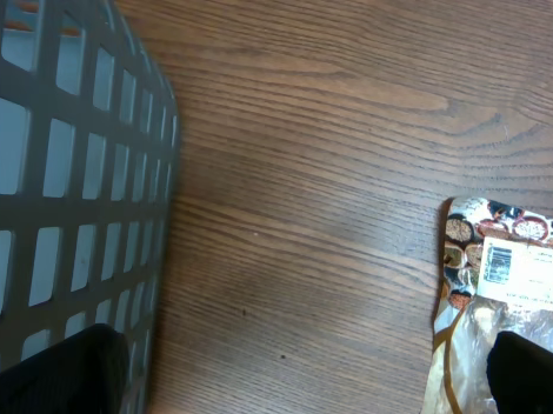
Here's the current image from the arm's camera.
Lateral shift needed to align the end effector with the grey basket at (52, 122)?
3.2 inches to the left
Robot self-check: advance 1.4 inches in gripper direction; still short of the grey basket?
yes
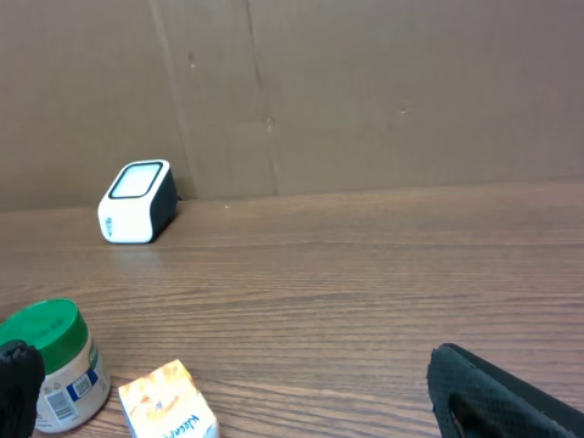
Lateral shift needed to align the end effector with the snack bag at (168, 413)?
2.0 inches to the left
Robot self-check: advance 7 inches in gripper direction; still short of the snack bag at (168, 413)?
no
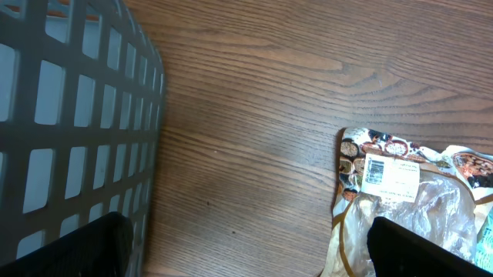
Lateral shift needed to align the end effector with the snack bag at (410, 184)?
6.3 inches to the right
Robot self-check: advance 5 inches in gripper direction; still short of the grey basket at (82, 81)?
no
